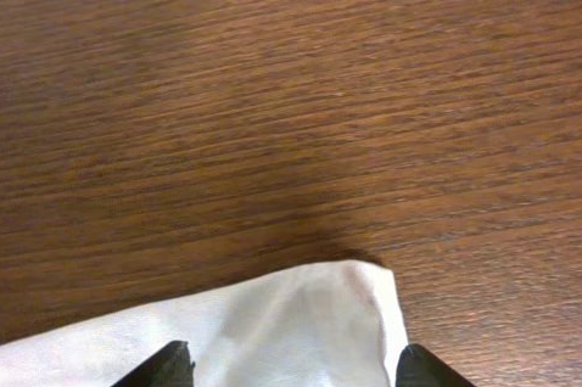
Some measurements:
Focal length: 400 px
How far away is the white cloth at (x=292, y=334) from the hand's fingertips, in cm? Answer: Measured from the fingertips, the white cloth at (x=292, y=334) is 1.8 cm away.
